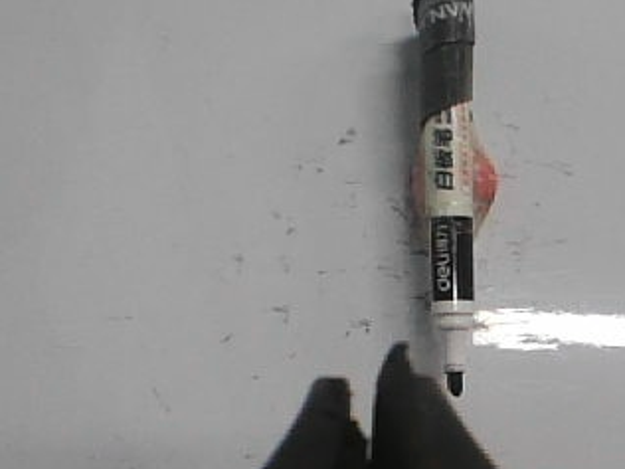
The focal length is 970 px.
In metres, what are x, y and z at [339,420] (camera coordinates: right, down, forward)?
(0.003, 0.022, 0.113)

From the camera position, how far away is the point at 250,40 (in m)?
0.358

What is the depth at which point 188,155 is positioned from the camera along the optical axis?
354 mm

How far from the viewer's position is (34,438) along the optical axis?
343mm

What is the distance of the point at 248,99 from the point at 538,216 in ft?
0.371

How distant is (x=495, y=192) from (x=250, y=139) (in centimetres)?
9.0

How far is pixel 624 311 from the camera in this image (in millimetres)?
332

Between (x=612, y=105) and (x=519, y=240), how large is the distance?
6.0cm

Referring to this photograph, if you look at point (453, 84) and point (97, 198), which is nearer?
point (453, 84)

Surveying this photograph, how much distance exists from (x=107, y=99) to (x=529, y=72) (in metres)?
0.154

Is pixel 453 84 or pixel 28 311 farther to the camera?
pixel 28 311

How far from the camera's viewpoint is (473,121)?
0.347m

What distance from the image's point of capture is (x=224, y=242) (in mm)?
348

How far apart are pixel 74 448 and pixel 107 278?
5.9cm

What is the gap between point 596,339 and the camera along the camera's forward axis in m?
0.331

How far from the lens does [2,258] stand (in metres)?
0.353

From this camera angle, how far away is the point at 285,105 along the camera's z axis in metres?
0.353

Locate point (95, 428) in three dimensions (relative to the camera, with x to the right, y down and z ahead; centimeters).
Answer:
(-7.4, 6.7, 34.2)

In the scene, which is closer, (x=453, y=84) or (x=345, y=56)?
(x=453, y=84)

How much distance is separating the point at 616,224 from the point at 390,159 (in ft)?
0.273

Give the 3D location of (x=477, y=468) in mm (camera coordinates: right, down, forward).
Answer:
(17, 23, 97)
